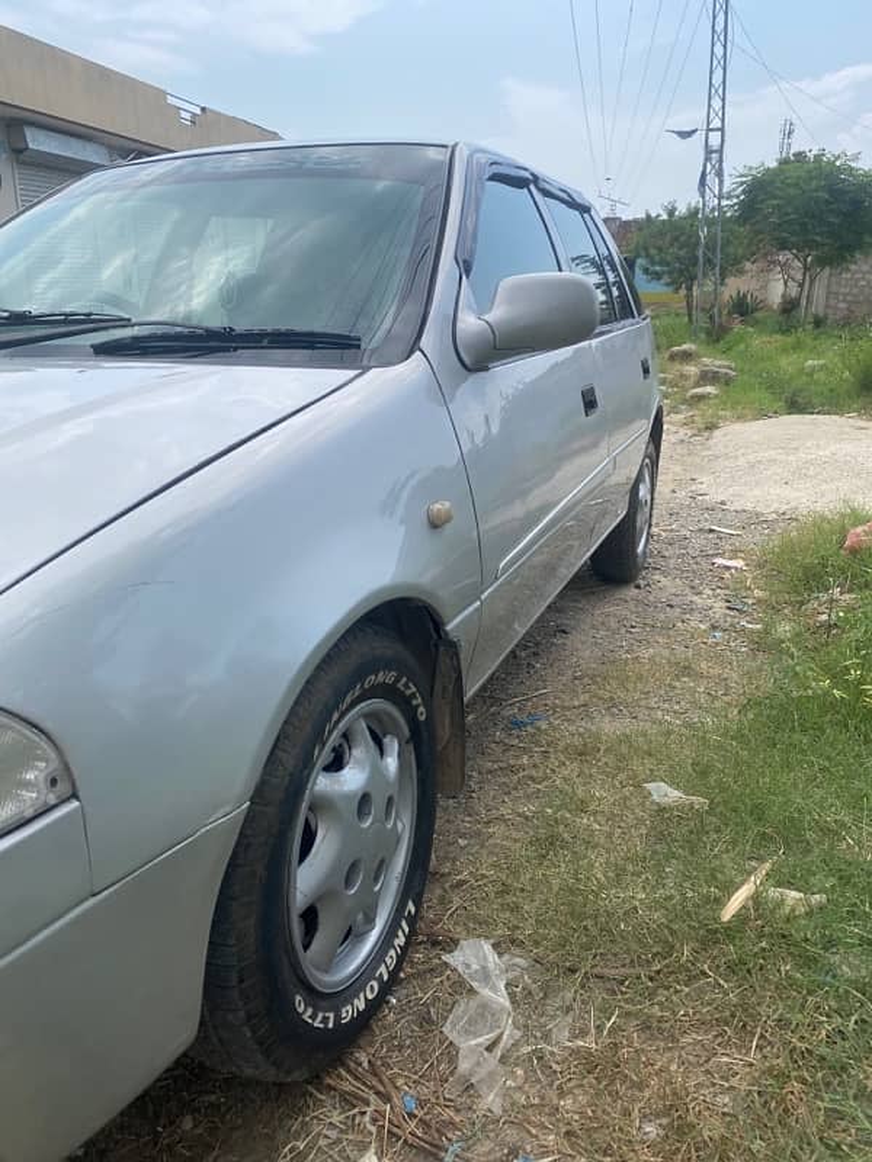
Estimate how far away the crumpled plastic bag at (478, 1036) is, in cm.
192.8
